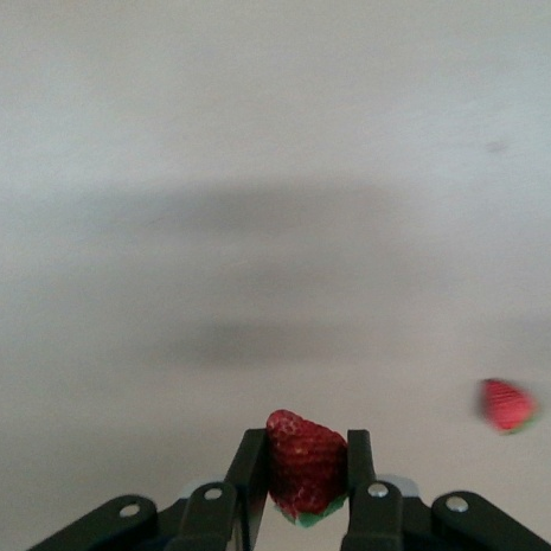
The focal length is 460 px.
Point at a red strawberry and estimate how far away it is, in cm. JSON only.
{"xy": [303, 457], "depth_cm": 14.6}
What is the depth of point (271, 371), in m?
0.329
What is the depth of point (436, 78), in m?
0.272
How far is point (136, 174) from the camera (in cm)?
30.2
